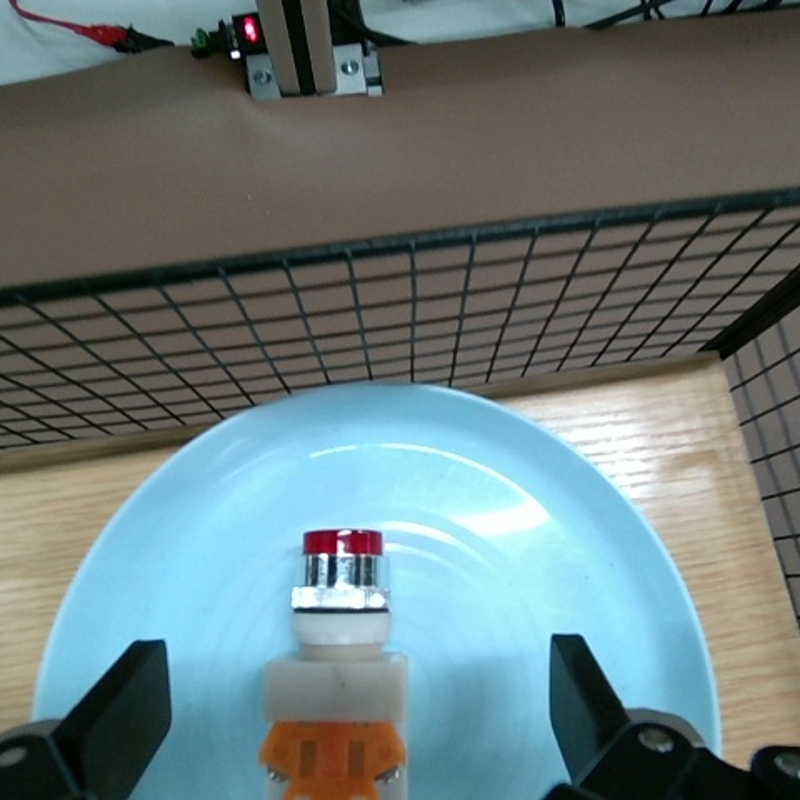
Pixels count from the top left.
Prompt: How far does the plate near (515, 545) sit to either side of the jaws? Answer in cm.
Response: right by 4.5 cm

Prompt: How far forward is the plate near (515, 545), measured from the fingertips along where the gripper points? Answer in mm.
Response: around 40 mm

